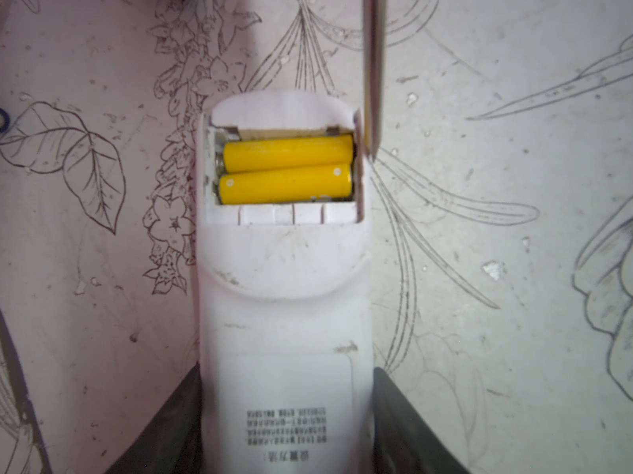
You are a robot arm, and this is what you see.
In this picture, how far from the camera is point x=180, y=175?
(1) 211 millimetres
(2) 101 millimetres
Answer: (2)
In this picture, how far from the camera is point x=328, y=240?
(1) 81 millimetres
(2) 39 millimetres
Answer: (1)
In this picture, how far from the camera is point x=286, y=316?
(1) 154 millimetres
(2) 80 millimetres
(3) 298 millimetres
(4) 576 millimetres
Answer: (2)
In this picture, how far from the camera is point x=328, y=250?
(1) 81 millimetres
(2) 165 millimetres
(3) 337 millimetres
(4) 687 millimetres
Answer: (1)
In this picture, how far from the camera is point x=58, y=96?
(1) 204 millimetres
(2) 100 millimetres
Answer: (2)
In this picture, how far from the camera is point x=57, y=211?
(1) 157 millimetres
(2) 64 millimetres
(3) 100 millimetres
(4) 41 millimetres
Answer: (3)
